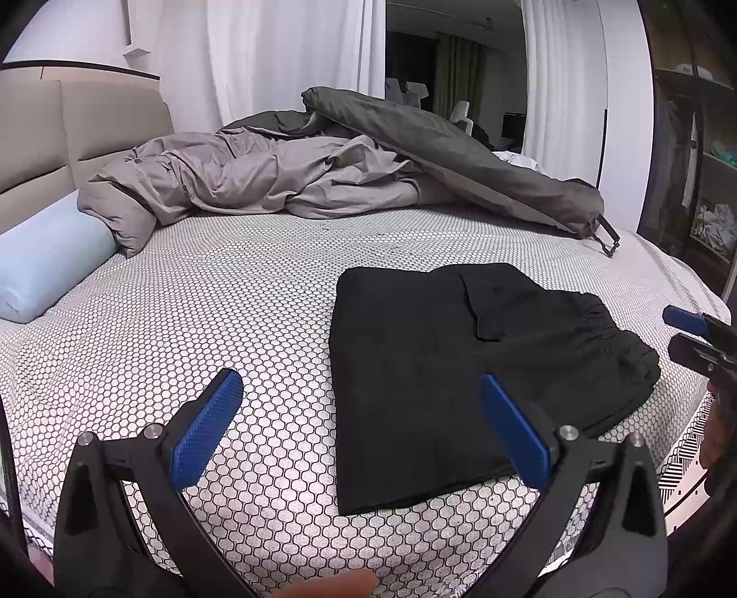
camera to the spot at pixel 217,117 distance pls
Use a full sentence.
The camera sees the spot at pixel 217,117 at a depth of 139.6 cm.
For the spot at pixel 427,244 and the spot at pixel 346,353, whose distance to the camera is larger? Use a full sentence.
Of the spot at pixel 427,244 and the spot at pixel 346,353, the camera is farther from the spot at pixel 427,244.
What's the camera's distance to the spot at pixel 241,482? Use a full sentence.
The distance from the camera to the spot at pixel 241,482 is 16.6 cm.
